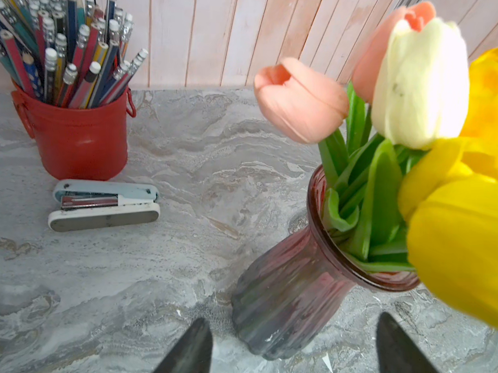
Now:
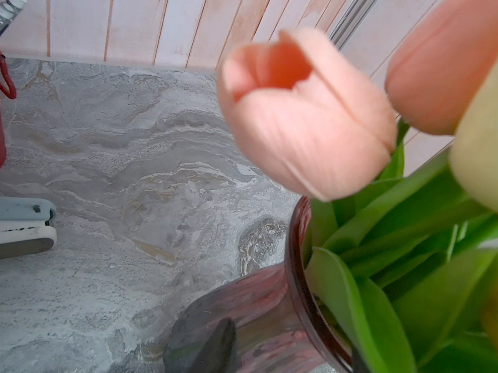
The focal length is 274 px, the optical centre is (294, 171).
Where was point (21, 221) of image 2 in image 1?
[140, 199]
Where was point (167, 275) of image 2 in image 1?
[233, 246]
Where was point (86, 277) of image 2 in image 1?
[178, 241]
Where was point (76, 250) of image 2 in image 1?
[171, 222]
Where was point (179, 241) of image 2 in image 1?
[241, 221]
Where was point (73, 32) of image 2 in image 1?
[165, 67]
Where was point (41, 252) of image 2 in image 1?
[151, 222]
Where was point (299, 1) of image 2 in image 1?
[340, 16]
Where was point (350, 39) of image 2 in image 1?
hidden
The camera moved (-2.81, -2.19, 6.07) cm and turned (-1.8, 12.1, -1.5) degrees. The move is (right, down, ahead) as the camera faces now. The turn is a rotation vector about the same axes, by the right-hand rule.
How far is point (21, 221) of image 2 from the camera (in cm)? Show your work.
In image 1: (140, 199)
Lens distortion: small
Corrected for the turn = (140, 199) rotated by (1.8, -12.1, 1.5) degrees = (52, 189)
Shift in y = 189 - 221 = -32 px
Pixels from centre = 189 - 171 = 18 px
Depth = (focal length * move down - pixels from centre * move ahead) / shift = (274 * (-2.19) - 18 * 6.07) / (-32) = (-600.06 - 109.26) / (-32) = -709.32 / (-32) = 22.2 cm
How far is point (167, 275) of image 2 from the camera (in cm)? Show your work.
In image 1: (233, 246)
Lens distortion: small, but non-square pixels can throw off triangulation
Depth: about 28.7 cm
